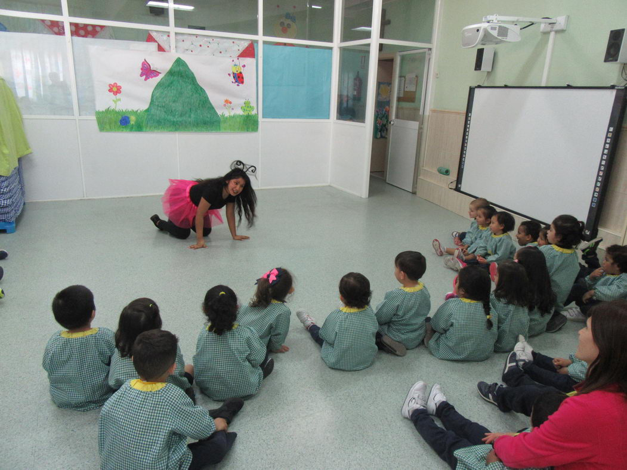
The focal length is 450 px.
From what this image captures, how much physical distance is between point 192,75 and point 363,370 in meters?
4.38

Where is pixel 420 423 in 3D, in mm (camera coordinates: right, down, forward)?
(420, 739, 1758)

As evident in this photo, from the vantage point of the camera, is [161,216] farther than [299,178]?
No

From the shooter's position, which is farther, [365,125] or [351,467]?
[365,125]

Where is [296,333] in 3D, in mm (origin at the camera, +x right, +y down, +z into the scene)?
(-97, 548, 2500)

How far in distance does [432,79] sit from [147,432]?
5.44 meters

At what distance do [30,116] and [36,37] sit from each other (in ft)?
2.65

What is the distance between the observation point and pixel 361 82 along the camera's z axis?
19.0 ft

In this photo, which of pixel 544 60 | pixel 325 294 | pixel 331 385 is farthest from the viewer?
pixel 544 60

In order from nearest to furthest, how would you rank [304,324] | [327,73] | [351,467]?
[351,467] < [304,324] < [327,73]

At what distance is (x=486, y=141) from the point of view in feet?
15.1

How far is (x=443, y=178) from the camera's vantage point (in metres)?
5.53

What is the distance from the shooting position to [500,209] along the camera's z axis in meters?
4.52

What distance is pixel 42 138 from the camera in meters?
4.86

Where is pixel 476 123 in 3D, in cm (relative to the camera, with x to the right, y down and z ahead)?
(172, -118, 473)

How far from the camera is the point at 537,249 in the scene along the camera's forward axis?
2.36m

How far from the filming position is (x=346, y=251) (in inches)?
150

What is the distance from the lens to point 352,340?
2.10 metres

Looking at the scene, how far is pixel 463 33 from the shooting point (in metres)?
4.05

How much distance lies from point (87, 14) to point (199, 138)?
1.71 metres

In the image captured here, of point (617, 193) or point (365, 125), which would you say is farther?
point (365, 125)

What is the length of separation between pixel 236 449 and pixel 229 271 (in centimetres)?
180

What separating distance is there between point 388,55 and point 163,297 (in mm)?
5138
